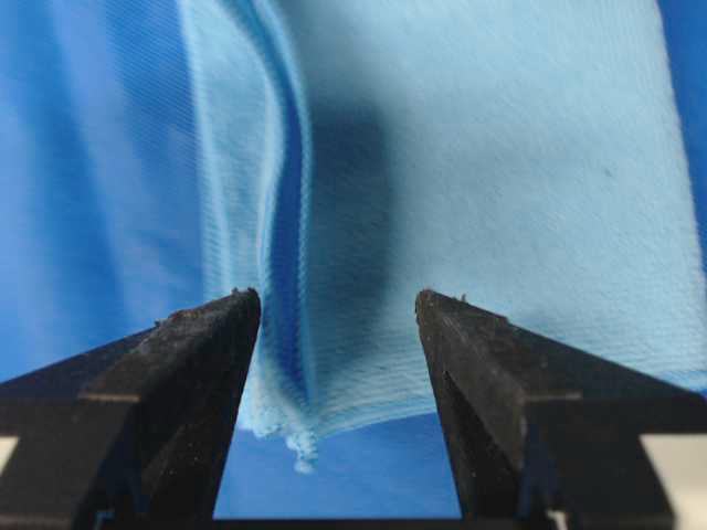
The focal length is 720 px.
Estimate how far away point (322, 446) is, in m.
0.212
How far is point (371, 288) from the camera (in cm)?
20.5
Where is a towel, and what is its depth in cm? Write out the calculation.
Position in the image: (479, 149)
Edges: (203, 239), (692, 195)
Size in pixels = sqrt((692 - 203)**2 + (239 - 195)**2) = 491 px
Actual size ~ 14.5 cm
Distance = focal length * actual size / size in pixels = 720 * 14.5 / 491 = 21.3 cm
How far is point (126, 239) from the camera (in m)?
0.218
